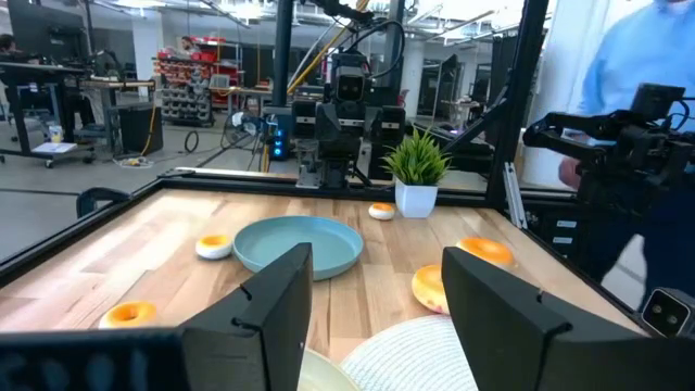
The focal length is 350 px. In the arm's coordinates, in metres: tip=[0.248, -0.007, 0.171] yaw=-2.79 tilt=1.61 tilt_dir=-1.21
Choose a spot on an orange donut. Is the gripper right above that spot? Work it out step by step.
Orange donut: pixel (485, 249)
Spot straight below the gripper: below the image
Error right in the image ≈ 0.179 m
Error up in the image ≈ 0.329 m
Image right, in the arm's axes = (cos(yaw), sin(yaw)) = (cos(-2.79), sin(-2.79)) = (-0.939, -0.344)
Image up, in the arm's axes = (-sin(yaw), cos(yaw)) = (0.344, -0.939)
Move = error right · image right + error up · image up = 0.179 · (-0.939, -0.344) + 0.329 · (0.344, -0.939) = (-0.055, -0.371) m
New position = tip + move = (0.248, -0.007) + (-0.055, -0.371) = (0.193, -0.378) m
Length of the move = √((-0.055)² + (-0.371)²) = 0.375 m
Lined up (within 0.02 m)? 0.375 ≥ 0.02, so no
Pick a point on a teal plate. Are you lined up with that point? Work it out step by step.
Teal plate: pixel (264, 240)
Spot straight below the gripper: below the image
Error right in the image ≈ -0.127 m
Error up in the image ≈ 0.371 m
Image right, in the arm's axes = (cos(yaw), sin(yaw)) = (cos(-2.79), sin(-2.79)) = (-0.939, -0.344)
Image up, in the arm's axes = (-sin(yaw), cos(yaw)) = (0.344, -0.939)
Move = error right · image right + error up · image up = -0.127 · (-0.939, -0.344) + 0.371 · (0.344, -0.939) = (0.247, -0.305) m
New position = tip + move = (0.248, -0.007) + (0.247, -0.305) = (0.495, -0.312) m
Length of the move = √(0.247² + (-0.305)²) = 0.392 m
Lined up (within 0.02 m)? 0.392 ≥ 0.02, so no
